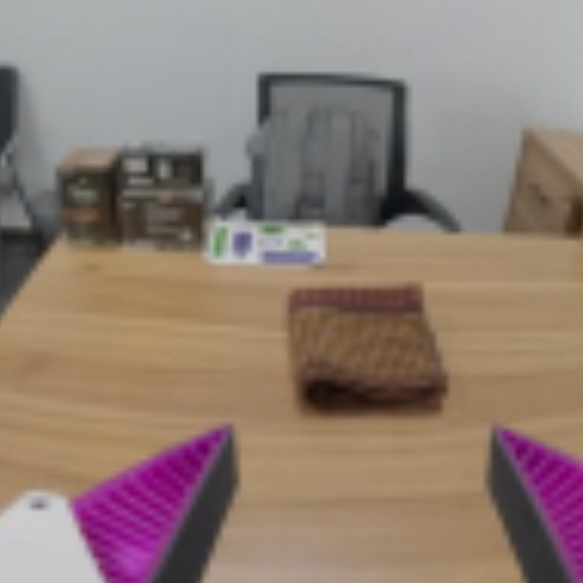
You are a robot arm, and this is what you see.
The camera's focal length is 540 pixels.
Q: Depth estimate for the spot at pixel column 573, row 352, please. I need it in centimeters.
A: 67.5 cm
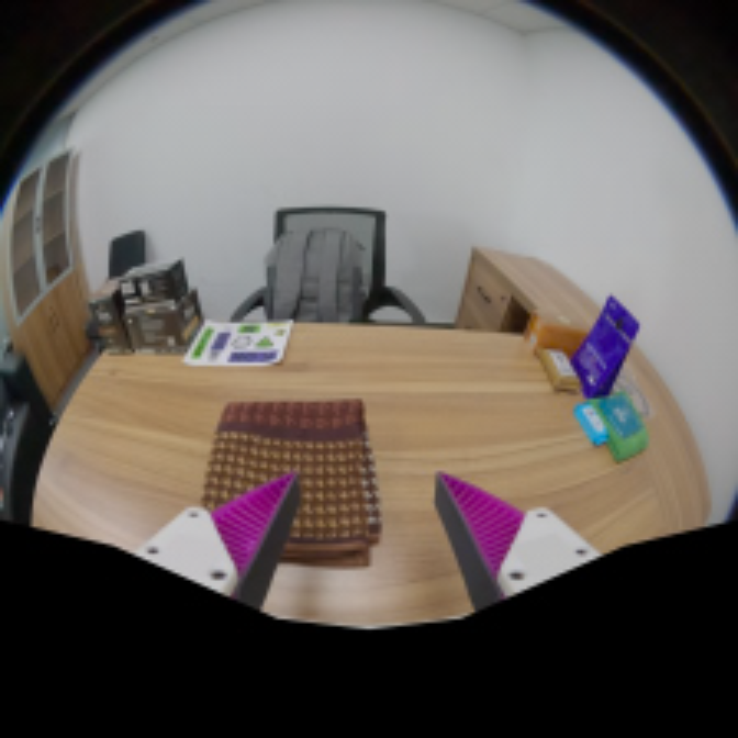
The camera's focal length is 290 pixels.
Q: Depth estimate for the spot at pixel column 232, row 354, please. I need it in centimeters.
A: 47.1 cm
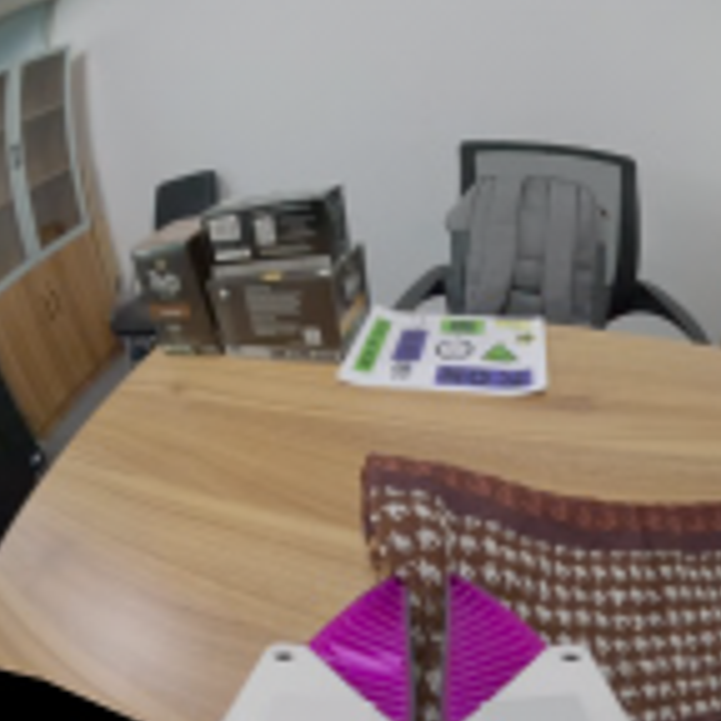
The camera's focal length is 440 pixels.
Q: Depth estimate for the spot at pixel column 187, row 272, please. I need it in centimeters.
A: 43.1 cm
